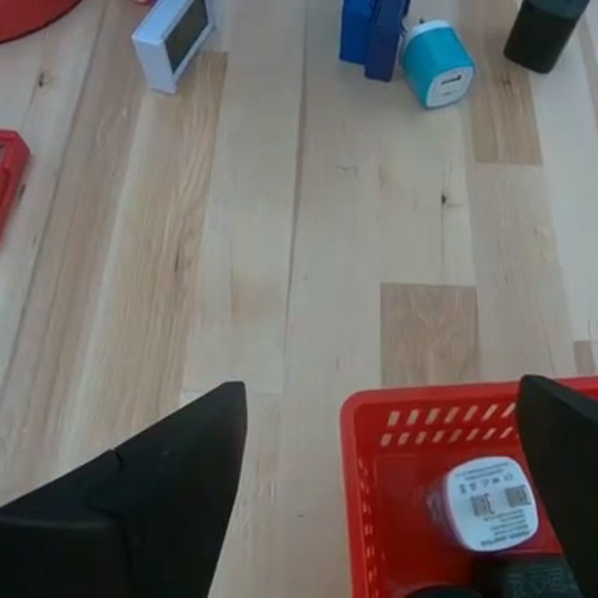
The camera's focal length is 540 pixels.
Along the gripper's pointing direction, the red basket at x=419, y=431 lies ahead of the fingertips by 3.2 inches.
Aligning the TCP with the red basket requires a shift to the right.
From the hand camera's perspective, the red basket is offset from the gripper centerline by 2.4 inches down.
